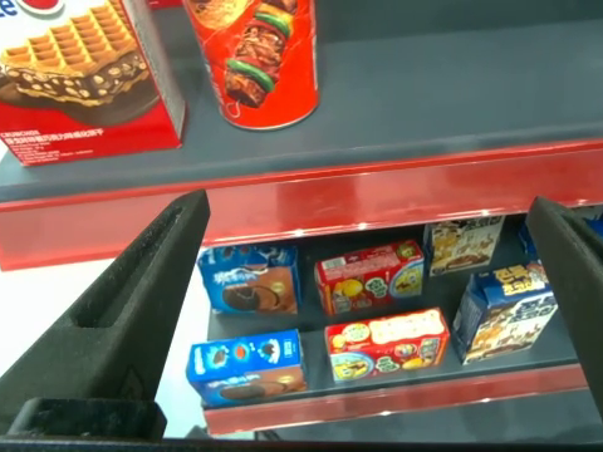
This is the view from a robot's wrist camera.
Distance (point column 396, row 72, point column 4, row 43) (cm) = 23
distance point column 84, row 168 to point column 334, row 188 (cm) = 15
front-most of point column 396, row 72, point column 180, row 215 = point column 180, row 215
